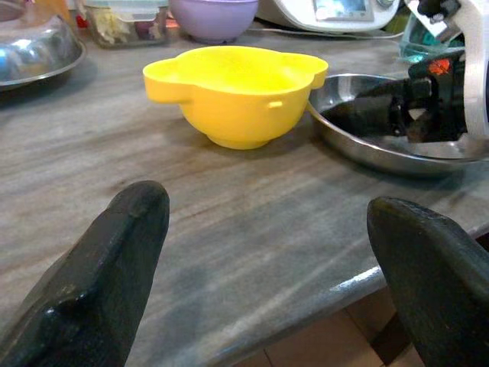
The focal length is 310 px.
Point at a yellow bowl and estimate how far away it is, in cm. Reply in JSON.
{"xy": [236, 92], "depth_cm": 19.4}
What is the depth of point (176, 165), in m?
0.23
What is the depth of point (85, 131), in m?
0.25
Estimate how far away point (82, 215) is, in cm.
18.1
